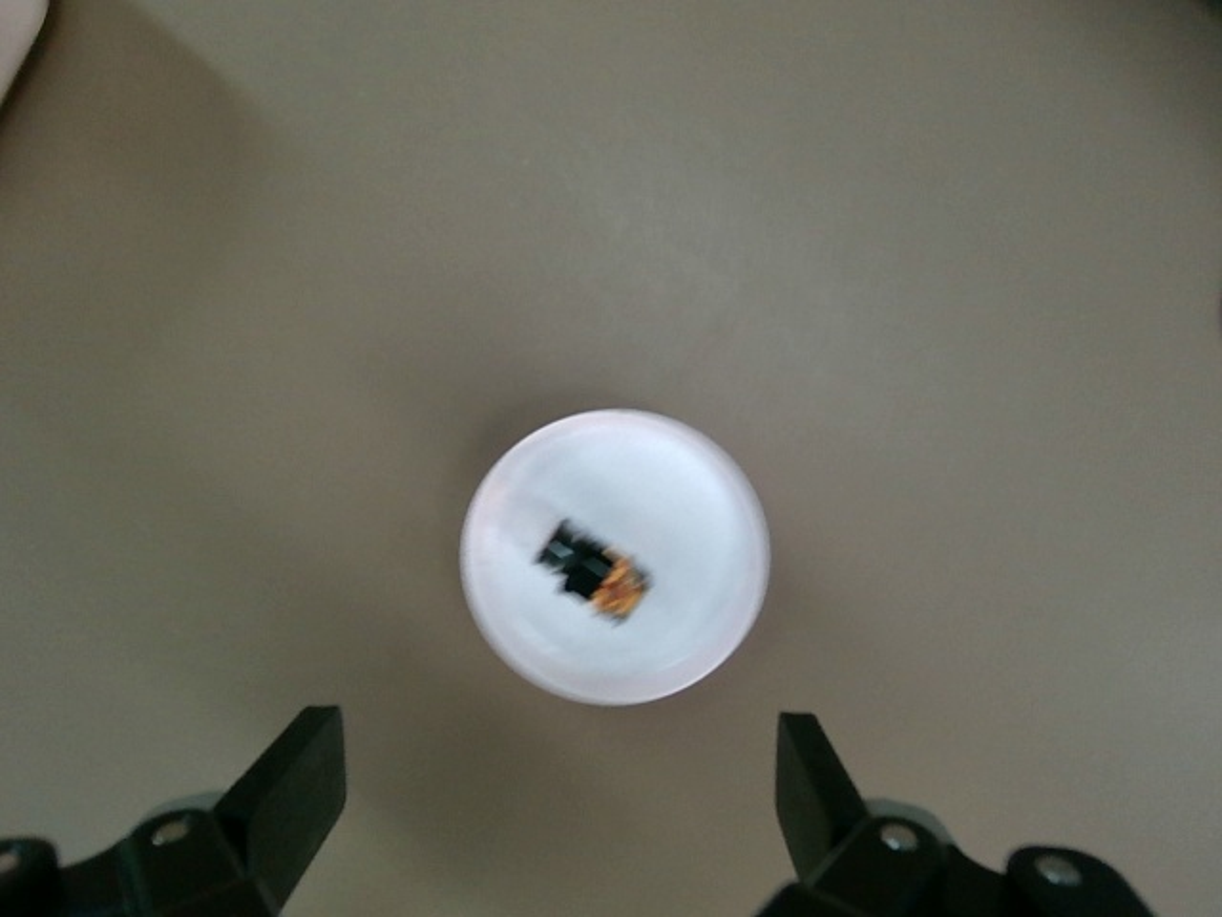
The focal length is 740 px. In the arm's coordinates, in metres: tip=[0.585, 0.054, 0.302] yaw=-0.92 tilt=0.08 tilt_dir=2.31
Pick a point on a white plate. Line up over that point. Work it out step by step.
White plate: pixel (634, 478)
Going straight down, the gripper lands at: (631, 499)
Offset right in the picture ≈ 0.002 m
Offset up in the picture ≈ 0.012 m
Picture right, in the arm's axes = (cos(yaw), sin(yaw)) = (cos(-0.92), sin(-0.92)) = (0.606, -0.796)
Picture up, in the arm's axes = (-sin(yaw), cos(yaw)) = (0.796, 0.606)
Move = offset right * picture right + offset up * picture up = 0.002 * (0.606, -0.796) + 0.012 * (0.796, 0.606) = (0.011, 0.006) m
New position = tip + move = (0.585, 0.054) + (0.011, 0.006) = (0.596, 0.060) m
Length of the move = sqrt(0.011^2 + 0.006^2) = 0.013 m
Lined up before the move (within 0.02 m)? 0.013 < 0.02, so yes
